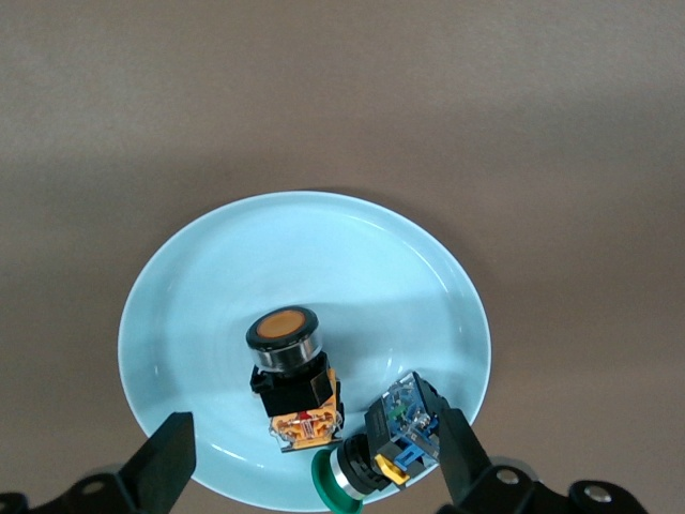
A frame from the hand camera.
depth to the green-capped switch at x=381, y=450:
20.5 cm
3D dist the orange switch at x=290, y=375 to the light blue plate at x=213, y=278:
6.2 cm
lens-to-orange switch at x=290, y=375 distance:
19.5 cm
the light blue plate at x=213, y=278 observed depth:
20.8 cm
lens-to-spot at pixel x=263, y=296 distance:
21.3 cm
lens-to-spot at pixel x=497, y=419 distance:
24.5 cm
